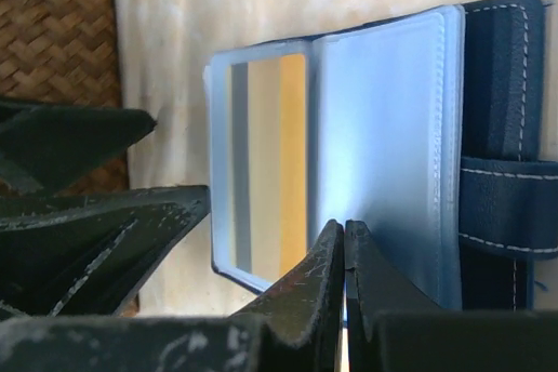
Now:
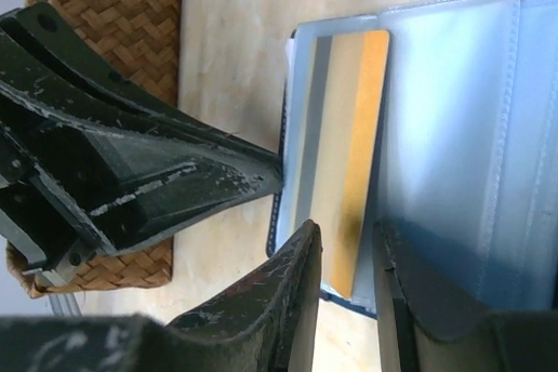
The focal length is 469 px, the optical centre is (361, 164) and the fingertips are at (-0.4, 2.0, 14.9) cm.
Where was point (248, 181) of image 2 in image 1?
[188, 209]
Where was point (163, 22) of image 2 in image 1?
[99, 46]
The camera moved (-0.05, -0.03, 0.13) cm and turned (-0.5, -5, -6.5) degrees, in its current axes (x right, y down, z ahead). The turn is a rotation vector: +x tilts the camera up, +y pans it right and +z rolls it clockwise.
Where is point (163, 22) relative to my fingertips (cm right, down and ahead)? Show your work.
Match in image 1: (99, 46)
Lens distortion: small
Without the rotation = (99, 46) rotated by (0.5, 5, 6.5) degrees = (164, 21)
Disparity in x = 164 - 163 = 1 px, too small to triangulate
Depth by eye ≈ 31.9 cm
Right of the camera ≈ -13.6 cm
Down from the camera ≈ -9.8 cm
From the fingertips = (right, down, depth) - fingertips = (-13.6, -9.8, 31.9) - (-0.4, 2.0, 14.9) = (-13.2, -11.8, 17.0) cm
Between the fingers? no
